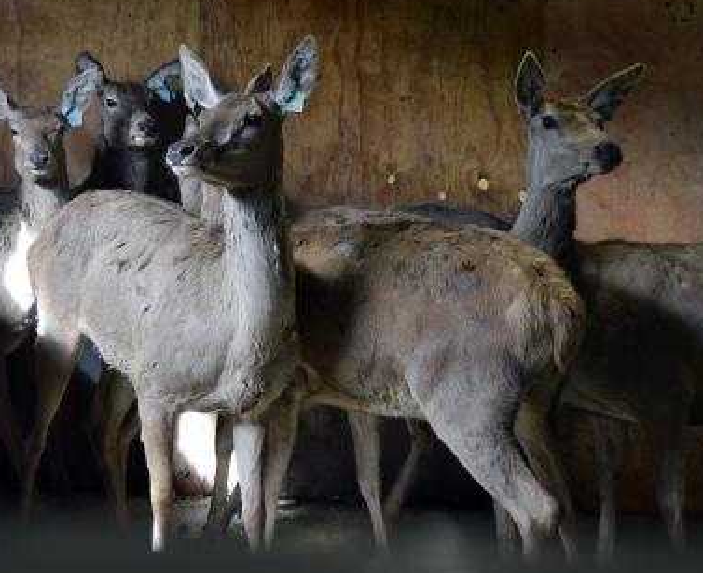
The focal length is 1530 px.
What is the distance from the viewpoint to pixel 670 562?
1021 millimetres

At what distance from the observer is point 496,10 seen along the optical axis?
28.5 ft

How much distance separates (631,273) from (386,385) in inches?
69.5

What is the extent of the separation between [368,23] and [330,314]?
116 inches

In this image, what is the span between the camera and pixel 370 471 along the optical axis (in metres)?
7.71

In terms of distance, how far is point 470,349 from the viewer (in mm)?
5991

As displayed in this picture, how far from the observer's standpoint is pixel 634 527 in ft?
27.3

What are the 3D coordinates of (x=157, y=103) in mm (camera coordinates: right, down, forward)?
(-1125, -1059, 8832)

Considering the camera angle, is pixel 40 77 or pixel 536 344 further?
pixel 40 77

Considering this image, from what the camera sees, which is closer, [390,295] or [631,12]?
[390,295]

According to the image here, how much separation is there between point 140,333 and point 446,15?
310 centimetres

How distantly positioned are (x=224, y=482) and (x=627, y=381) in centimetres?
202

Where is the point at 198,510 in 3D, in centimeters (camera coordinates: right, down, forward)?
(-84, 123, 849)

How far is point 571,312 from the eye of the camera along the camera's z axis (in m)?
6.00

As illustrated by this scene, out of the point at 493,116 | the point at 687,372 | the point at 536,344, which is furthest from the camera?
the point at 493,116

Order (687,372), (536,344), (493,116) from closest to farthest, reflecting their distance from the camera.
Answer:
(536,344)
(687,372)
(493,116)

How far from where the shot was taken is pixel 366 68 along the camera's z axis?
8.78 meters

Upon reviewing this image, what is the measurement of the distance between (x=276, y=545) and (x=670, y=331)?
7.07 ft

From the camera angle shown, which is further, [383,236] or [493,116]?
[493,116]

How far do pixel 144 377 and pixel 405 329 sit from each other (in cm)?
121

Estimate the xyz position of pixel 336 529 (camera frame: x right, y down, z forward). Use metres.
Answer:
(-0.08, 1.27, 8.11)

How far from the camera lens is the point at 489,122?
8.73 m

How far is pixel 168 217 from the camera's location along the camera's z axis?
7.03 metres
